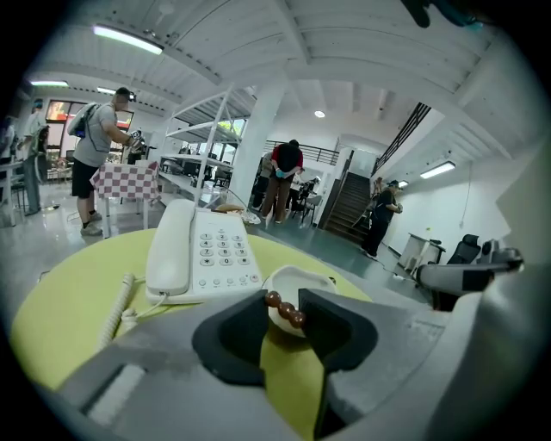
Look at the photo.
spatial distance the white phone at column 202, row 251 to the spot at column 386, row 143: 6.9 m
